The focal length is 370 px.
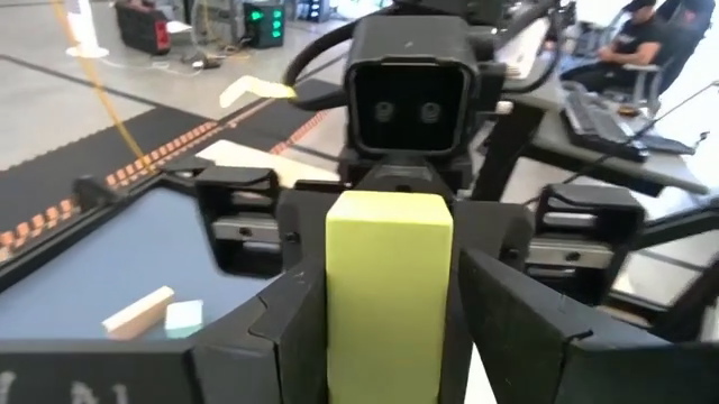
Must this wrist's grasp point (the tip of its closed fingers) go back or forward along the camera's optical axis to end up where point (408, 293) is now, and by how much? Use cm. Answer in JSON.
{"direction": "back", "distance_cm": 2.0}

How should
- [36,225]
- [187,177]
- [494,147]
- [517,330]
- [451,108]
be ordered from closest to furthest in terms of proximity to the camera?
[517,330] < [451,108] < [187,177] < [494,147] < [36,225]

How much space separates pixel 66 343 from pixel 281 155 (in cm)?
234.5

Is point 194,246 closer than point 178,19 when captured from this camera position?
Yes

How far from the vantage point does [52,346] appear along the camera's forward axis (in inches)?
1.39

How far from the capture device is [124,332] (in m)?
0.335

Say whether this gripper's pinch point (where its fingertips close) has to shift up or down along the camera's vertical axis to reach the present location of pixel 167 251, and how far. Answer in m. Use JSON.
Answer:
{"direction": "down", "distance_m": 0.037}

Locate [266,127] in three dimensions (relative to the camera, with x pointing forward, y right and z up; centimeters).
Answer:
(259.3, -68.2, 56.0)

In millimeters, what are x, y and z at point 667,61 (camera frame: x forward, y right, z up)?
(2723, 2309, 1095)

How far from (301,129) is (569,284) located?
2.621m

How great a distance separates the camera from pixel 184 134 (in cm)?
232.1

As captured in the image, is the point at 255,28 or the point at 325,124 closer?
the point at 325,124

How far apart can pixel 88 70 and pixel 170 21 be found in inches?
39.30

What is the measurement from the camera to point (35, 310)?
354mm

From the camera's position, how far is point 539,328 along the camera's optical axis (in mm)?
66

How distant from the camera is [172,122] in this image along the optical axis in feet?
7.883

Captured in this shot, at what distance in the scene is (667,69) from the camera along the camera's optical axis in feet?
8.971

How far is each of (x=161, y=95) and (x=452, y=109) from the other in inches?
121.49

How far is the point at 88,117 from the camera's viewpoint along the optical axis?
2281 millimetres

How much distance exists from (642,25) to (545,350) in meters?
3.718

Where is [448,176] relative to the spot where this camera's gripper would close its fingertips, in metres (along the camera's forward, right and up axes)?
(0.053, 0.028, 0.032)

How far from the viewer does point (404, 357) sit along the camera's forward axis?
3.67 inches

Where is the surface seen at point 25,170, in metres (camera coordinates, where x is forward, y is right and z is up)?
(1.769, -1.657, 0.176)

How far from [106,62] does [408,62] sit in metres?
3.826

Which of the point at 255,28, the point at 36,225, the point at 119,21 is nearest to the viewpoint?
the point at 36,225

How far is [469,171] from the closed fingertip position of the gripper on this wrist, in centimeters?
7.2

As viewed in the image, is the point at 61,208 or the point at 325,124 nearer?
the point at 61,208
